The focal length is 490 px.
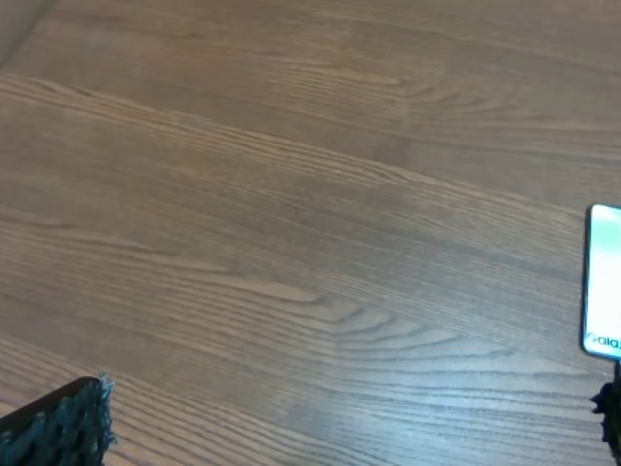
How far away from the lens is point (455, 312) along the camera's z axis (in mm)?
448

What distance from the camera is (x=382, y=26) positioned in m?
0.613

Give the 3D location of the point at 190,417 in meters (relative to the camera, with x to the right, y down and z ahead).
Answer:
(-0.102, 0.158, 0.423)

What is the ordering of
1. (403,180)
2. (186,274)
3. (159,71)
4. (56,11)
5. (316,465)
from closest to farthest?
(316,465), (186,274), (403,180), (159,71), (56,11)

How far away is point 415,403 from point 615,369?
0.185m

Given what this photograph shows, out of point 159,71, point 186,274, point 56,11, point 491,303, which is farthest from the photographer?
point 56,11

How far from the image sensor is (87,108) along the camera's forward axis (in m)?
0.578

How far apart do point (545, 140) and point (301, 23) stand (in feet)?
1.094

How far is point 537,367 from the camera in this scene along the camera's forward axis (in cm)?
42.1

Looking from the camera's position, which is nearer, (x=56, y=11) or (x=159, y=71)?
(x=159, y=71)

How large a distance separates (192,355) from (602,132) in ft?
1.630

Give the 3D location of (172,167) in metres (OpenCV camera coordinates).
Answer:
(-0.147, -0.071, 0.536)

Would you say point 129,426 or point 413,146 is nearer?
point 129,426

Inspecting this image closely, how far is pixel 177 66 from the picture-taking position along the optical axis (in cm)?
60.0

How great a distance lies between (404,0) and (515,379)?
489 millimetres

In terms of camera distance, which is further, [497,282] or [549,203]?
[549,203]

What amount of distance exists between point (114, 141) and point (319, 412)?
14.46 inches

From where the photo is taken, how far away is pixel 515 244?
0.473 m

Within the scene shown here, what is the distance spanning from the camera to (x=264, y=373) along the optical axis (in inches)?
17.12

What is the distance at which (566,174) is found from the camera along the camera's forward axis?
1.658 feet

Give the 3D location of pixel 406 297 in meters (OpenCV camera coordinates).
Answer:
(0.091, 0.061, 0.457)

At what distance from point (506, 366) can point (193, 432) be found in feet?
0.914

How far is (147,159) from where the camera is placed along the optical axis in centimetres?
54.1
